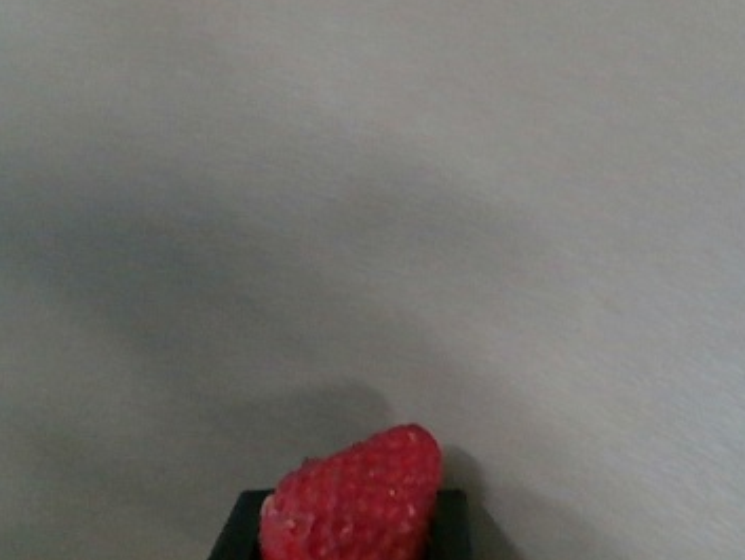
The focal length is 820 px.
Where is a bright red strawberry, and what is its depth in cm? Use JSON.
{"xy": [351, 533], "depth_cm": 13.2}
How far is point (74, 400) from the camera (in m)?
0.171
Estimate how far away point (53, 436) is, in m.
0.171
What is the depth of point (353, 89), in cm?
16.8
